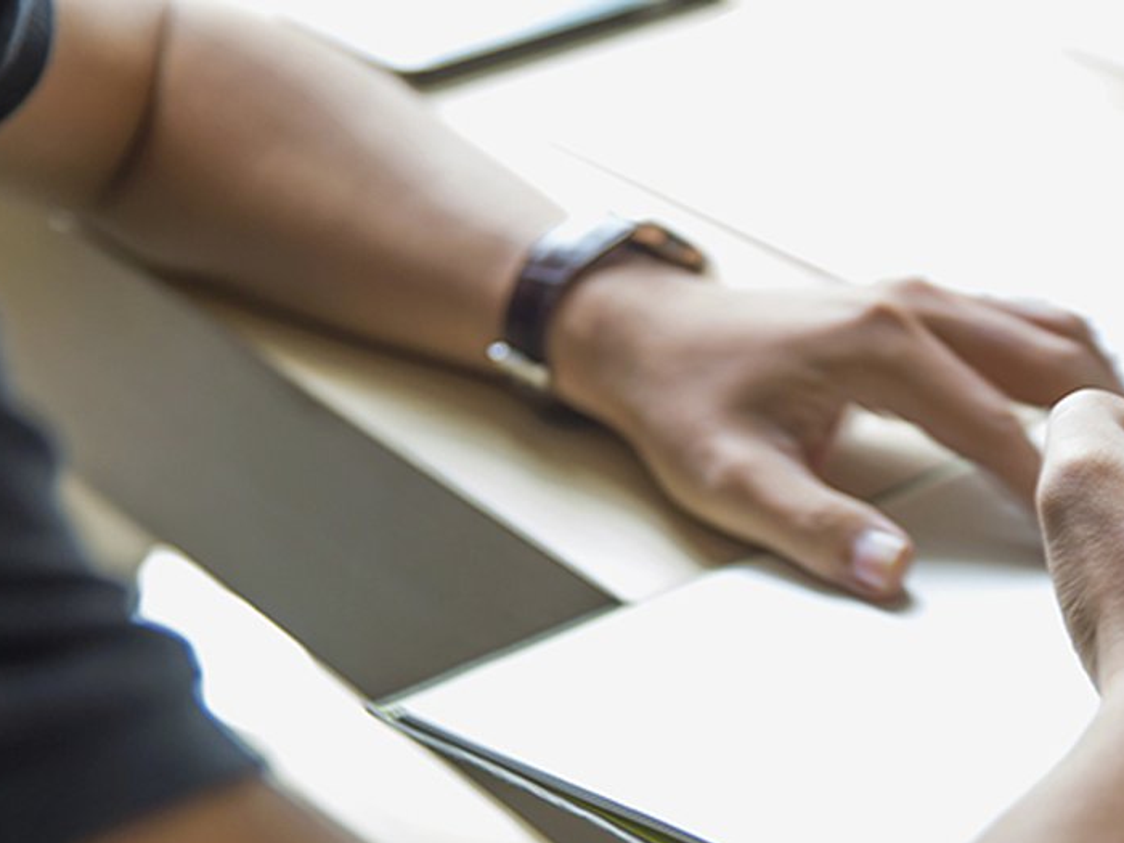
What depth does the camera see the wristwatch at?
91.4 centimeters

